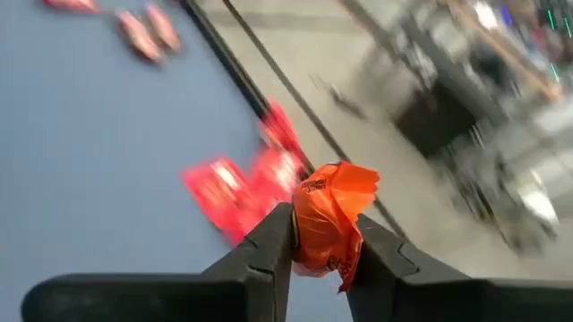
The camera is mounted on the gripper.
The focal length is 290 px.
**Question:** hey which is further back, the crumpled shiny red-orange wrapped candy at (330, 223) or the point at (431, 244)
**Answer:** The point at (431, 244) is the farther one.

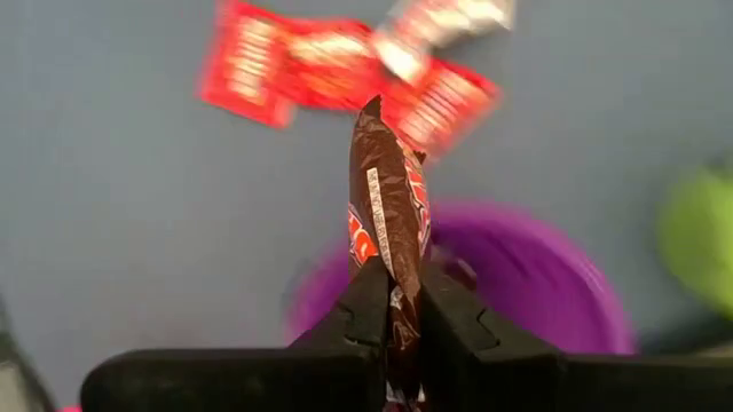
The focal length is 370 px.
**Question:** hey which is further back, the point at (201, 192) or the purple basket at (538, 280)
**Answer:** The point at (201, 192) is the farther one.

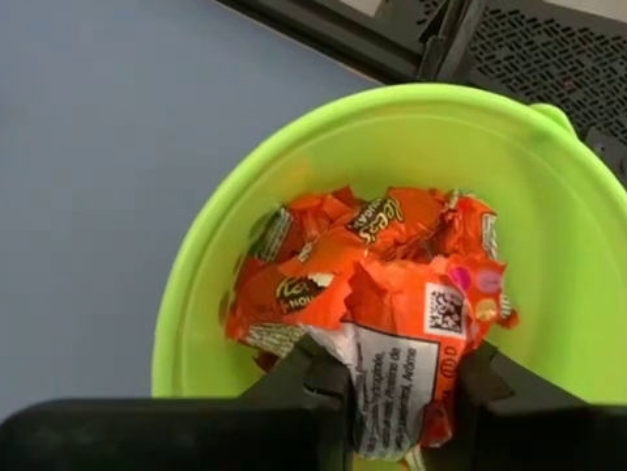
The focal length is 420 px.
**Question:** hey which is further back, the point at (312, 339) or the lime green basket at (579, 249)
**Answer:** The lime green basket at (579, 249) is the farther one.

